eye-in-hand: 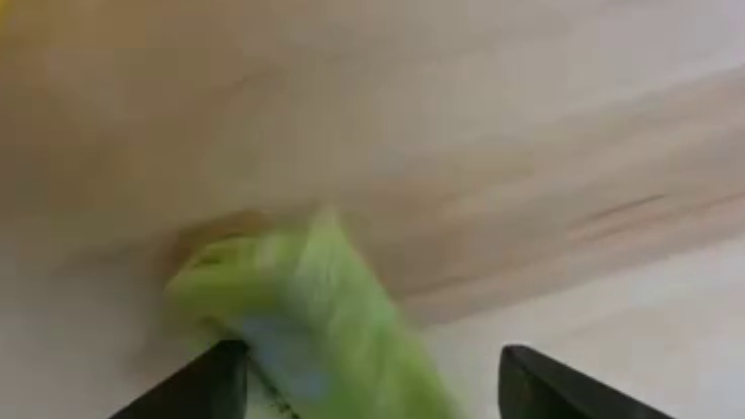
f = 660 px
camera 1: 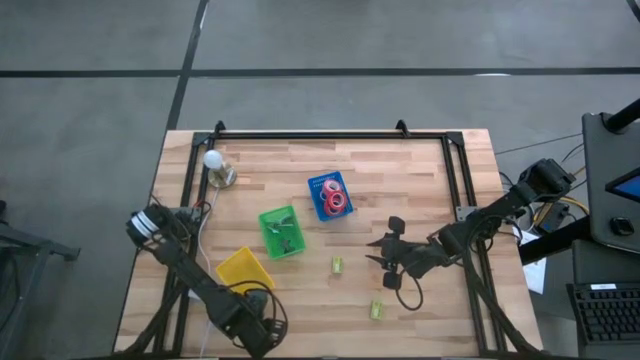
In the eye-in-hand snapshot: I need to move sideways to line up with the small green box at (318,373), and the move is 0.01 m to the left.
